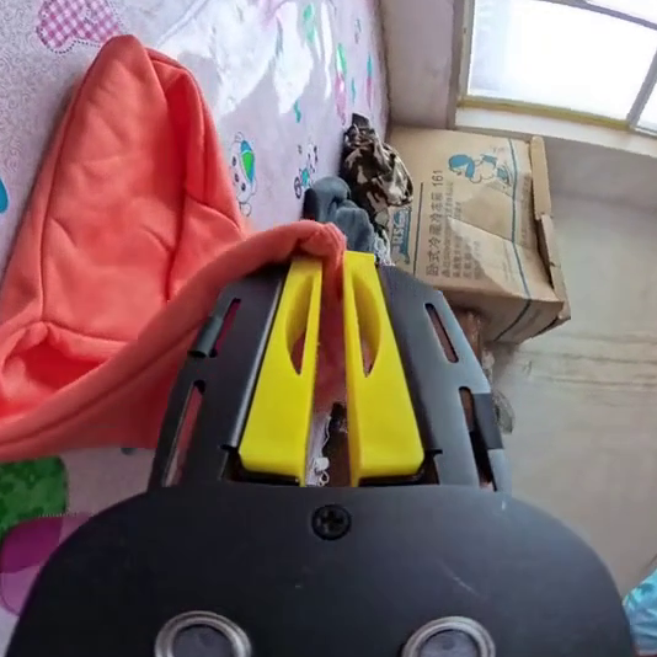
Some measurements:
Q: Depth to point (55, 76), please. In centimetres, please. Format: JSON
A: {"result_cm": 17.4}
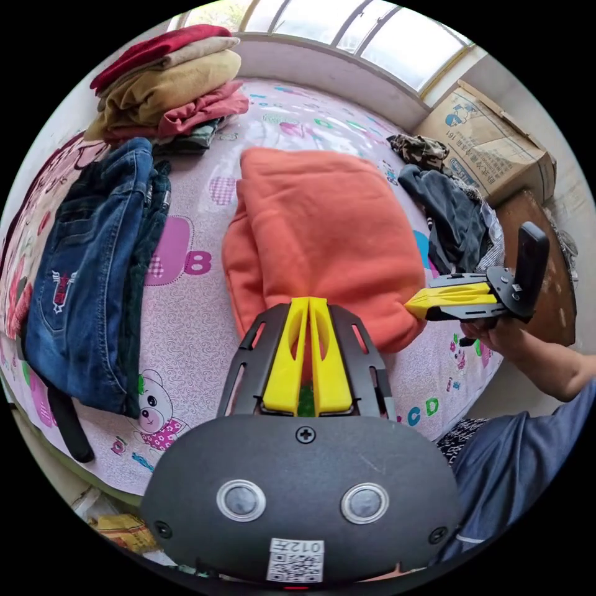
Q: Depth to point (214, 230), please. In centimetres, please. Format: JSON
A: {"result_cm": 27.2}
